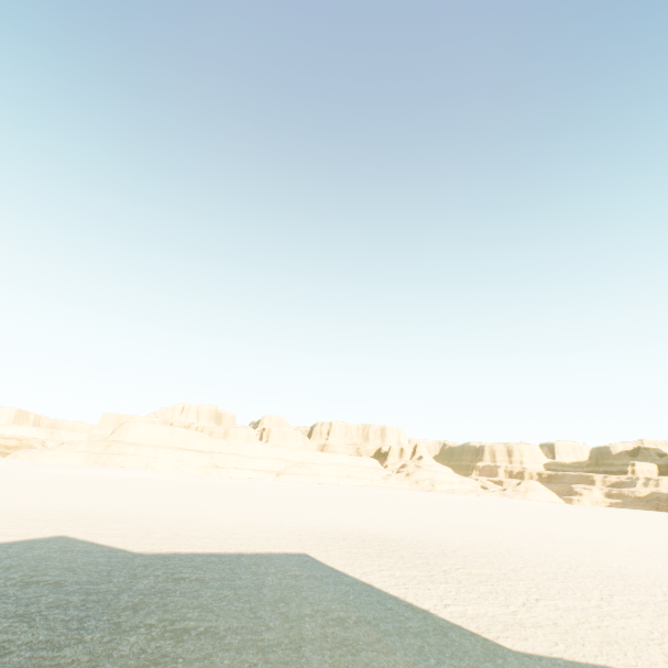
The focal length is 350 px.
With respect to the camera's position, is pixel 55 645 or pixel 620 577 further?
pixel 620 577

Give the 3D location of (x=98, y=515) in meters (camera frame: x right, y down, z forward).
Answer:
(-13.58, 10.64, 19.66)

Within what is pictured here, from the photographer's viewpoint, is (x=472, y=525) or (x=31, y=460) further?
(x=31, y=460)

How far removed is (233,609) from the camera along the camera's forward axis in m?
8.61

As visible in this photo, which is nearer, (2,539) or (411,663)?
(411,663)

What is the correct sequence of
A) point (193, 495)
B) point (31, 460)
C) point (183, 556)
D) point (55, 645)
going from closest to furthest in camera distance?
point (55, 645) < point (183, 556) < point (193, 495) < point (31, 460)

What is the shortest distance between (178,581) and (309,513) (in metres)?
20.4

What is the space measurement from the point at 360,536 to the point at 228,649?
598 inches

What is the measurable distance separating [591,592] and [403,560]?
6.89 m

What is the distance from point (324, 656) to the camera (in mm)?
6779

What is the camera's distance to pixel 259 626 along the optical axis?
25.6 ft

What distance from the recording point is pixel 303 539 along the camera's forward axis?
1790 centimetres

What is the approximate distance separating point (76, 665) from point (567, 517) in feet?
194

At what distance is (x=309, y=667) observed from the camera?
6349mm

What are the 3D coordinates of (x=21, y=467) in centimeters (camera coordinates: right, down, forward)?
(-4772, 2080, 5205)

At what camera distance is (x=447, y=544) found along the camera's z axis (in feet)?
66.4

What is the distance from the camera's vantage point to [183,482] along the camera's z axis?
172ft

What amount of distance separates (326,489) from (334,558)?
192 feet

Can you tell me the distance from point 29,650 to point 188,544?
31.2 ft

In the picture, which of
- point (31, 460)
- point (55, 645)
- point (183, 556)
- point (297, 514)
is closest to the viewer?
point (55, 645)

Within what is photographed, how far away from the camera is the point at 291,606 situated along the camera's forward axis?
907cm

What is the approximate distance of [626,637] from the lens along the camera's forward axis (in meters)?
9.07

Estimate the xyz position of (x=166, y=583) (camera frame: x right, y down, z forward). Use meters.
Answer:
(-4.88, 7.37, 9.93)
